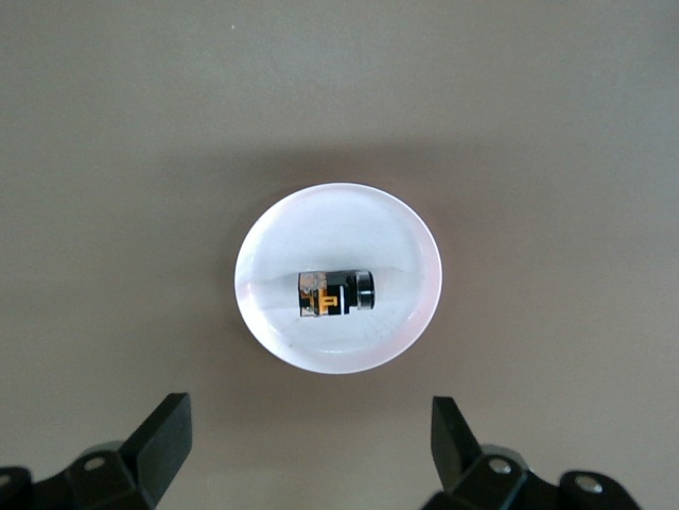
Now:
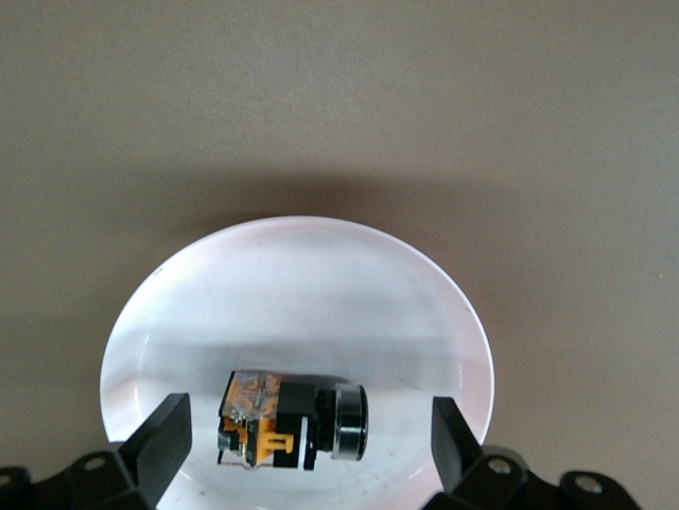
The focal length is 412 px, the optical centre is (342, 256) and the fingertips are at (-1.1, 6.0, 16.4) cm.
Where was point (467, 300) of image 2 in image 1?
[423, 221]
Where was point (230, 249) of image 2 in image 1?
[290, 206]
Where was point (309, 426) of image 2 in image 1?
[344, 290]
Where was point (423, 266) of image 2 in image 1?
[396, 203]
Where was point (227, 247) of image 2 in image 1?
[288, 205]
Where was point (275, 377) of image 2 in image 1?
[322, 273]
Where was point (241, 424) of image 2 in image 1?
[309, 294]
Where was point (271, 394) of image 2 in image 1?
[322, 280]
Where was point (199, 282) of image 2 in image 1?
[276, 227]
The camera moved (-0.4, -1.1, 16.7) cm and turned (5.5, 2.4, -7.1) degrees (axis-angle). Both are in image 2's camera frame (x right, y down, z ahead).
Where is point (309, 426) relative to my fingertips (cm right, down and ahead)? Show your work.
In image 1: (344, 290)
Lens distortion: small
With the camera's turn undone = (344, 290) rotated by (-5.5, -2.4, 7.1) degrees = (320, 329)
Shift in y = 329 - 426 = -97 px
Pixels from centre = 329 - 256 = 73 px
Depth = (focal length * move down - pixels from centre * move ahead) / shift = (412 * (-1.1) - 73 * 16.7) / (-97) = (-453.2 - 1219.1) / (-97) = -1672.3 / (-97) = 17.2 cm
Right of the camera = (x - centre x) * depth / focal length = (309 - 342) * 17.2 / 412 = -1.4 cm
Down from the camera = (y - centre y) * depth / focal length = (426 - 256) * 17.2 / 412 = 7.1 cm
From the fingertips = (right, down, depth) - fingertips = (-1.4, 7.1, 17.2) - (-1.1, 6.0, 16.4) = (-0.3, 1.1, 0.8) cm
Between the fingers? maybe
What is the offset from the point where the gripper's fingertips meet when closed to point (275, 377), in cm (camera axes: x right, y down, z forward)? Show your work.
In image 1: (322, 273)
Lens distortion: small
With the camera's turn undone = (322, 273) rotated by (-5.5, -2.4, 7.1) degrees = (300, 309)
Shift in y = 309 - 377 = -68 px
Pixels from centre = 309 - 256 = 53 px
Depth = (focal length * move down - pixels from centre * move ahead) / shift = (412 * (-1.1) - 53 * 16.7) / (-68) = (-453.2 - 885.1) / (-68) = -1338.3 / (-68) = 19.7 cm
Right of the camera = (x - centre x) * depth / focal length = (275 - 342) * 19.7 / 412 = -3.2 cm
Down from the camera = (y - centre y) * depth / focal length = (377 - 256) * 19.7 / 412 = 5.8 cm
From the fingertips = (right, down, depth) - fingertips = (-3.2, 5.8, 19.7) - (-1.1, 6.0, 16.4) = (-2.1, -0.2, 3.3) cm
Between the fingers? no
